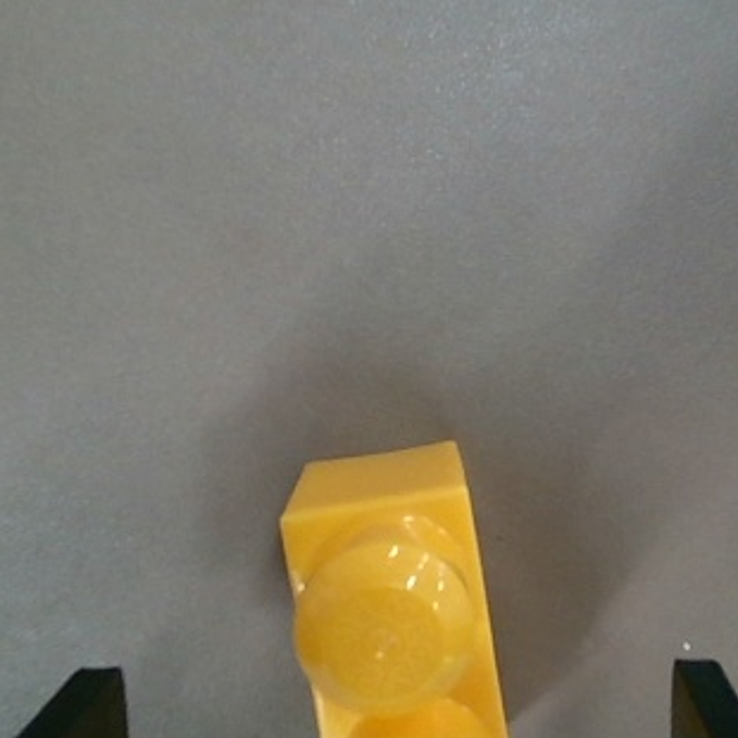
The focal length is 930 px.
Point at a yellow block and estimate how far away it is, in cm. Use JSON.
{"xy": [377, 527], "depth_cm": 15.1}
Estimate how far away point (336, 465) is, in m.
0.18
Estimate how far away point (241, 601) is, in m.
0.19
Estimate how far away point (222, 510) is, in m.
0.18
